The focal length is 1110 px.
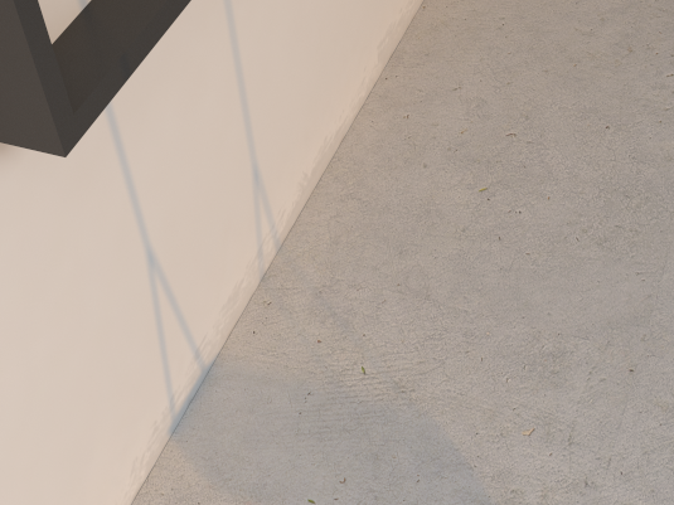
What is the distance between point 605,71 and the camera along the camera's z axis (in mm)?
2388

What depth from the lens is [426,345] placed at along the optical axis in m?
1.91

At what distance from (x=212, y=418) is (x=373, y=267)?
0.43m

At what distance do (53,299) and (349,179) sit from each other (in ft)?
3.06

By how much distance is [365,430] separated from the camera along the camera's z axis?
1.79 m

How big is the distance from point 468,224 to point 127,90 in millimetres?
852

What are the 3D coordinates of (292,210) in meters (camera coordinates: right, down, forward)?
(-0.08, -0.08, 2.11)

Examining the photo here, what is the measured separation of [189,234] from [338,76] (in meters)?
0.61

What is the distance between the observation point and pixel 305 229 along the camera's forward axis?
6.96ft

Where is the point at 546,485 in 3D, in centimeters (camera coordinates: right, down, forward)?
(32, 36, 170)

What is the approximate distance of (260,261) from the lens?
79.3 inches

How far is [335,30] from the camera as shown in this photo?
6.93ft

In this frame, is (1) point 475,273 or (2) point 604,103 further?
(2) point 604,103

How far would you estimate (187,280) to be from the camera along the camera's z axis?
1740 millimetres

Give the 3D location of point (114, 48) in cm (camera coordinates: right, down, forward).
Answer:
(-24, -22, 122)

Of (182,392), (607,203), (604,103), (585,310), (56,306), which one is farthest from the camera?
(604,103)

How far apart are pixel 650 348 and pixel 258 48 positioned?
0.82m

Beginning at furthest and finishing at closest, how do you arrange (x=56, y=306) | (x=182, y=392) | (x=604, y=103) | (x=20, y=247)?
(x=604, y=103), (x=182, y=392), (x=56, y=306), (x=20, y=247)

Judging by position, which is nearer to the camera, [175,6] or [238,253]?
[175,6]

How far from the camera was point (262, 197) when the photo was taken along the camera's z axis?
196cm

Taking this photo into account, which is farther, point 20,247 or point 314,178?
point 314,178

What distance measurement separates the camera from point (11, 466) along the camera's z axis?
1375 mm

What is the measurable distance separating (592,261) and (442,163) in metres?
0.38
